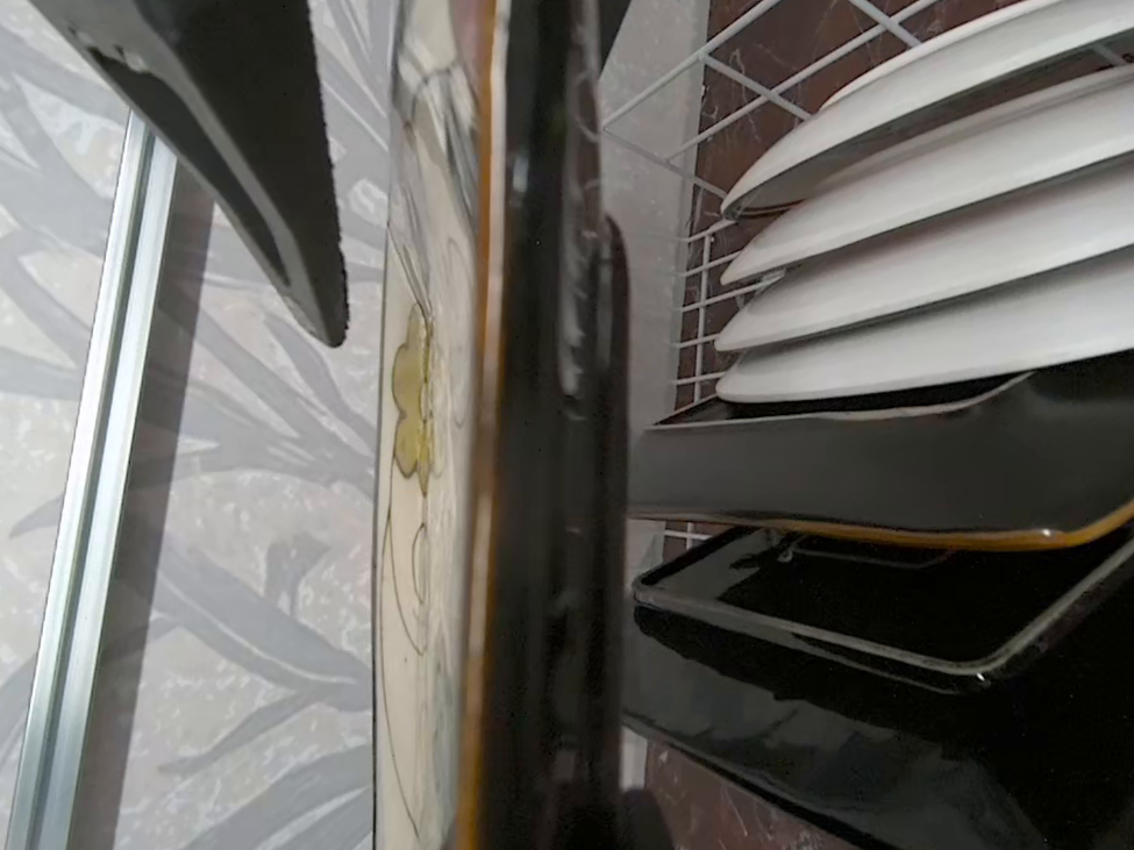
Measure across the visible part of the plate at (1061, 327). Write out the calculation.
Physical size ≈ 2.1 cm
Edge pixels: (1049, 274), (1070, 360)
Size in the image = √((1070 - 1049)² + (360 - 274)²) = 89 px
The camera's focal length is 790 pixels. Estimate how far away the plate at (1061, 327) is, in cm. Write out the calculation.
Depth = focal length × physical size / size in the image = 790 × 2.1 / 89 = 18.6 cm
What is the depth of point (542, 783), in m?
0.06
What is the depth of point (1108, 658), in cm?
16.9
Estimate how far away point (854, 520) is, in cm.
17.6
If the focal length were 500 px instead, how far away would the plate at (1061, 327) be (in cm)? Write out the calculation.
Depth = focal length × physical size / size in the image = 500 × 2.1 / 89 = 11.8 cm
